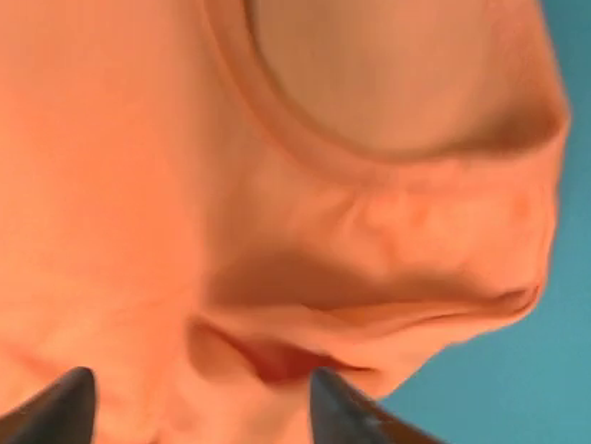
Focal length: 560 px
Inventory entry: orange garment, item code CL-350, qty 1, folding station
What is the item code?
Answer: It's CL-350
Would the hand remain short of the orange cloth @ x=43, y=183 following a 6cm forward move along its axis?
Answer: Yes.
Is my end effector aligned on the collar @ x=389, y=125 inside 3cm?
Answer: No.
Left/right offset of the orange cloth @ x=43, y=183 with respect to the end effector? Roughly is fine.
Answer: 7cm to the left.
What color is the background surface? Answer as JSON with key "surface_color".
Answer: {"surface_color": "blue"}
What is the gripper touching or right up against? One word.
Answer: Cloth
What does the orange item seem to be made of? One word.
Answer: Fabric
